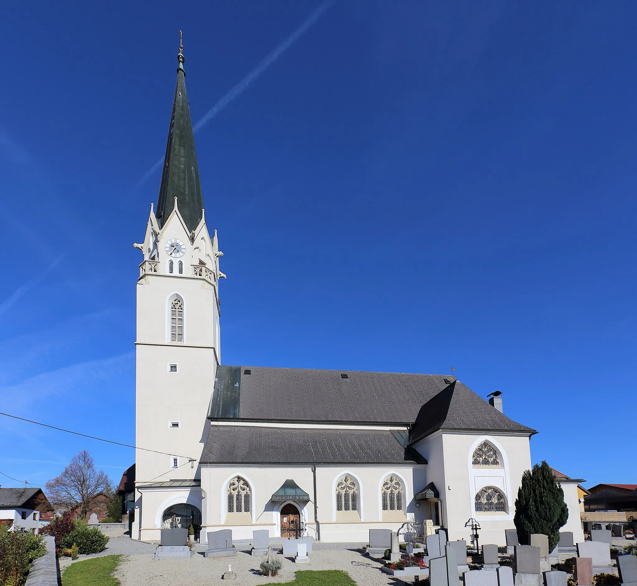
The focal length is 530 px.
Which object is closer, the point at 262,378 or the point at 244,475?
the point at 244,475

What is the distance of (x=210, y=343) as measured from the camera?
35.7 metres

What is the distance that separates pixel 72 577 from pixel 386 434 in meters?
20.8

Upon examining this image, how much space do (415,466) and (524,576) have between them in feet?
50.1

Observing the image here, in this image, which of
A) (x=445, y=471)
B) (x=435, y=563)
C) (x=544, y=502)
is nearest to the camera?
(x=435, y=563)

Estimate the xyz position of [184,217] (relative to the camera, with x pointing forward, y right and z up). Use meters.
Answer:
(38.12, -9.61, 5.41)

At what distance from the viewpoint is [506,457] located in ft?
98.8

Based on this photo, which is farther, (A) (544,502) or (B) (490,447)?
(B) (490,447)

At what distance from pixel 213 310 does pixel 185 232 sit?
236 inches

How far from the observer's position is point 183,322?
1410 inches

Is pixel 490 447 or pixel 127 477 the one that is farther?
pixel 127 477

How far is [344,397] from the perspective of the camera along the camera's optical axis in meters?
37.3

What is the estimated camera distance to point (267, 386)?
37.1 metres

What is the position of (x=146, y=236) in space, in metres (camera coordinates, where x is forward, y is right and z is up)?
(37.47, -12.09, 4.00)

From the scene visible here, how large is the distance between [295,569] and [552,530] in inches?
432

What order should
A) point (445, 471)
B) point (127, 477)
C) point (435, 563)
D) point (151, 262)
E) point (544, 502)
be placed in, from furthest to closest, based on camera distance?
point (127, 477) > point (151, 262) > point (445, 471) > point (544, 502) > point (435, 563)

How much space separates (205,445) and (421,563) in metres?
16.0

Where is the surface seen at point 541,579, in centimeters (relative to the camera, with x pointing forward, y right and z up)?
(1706, 716, -918)

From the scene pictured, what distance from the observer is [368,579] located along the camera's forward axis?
1816cm

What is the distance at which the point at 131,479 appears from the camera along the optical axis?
4212 cm

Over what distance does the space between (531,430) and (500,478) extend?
3265 millimetres

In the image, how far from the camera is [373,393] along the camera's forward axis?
1511 inches

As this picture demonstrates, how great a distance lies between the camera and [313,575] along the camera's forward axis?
18594 millimetres
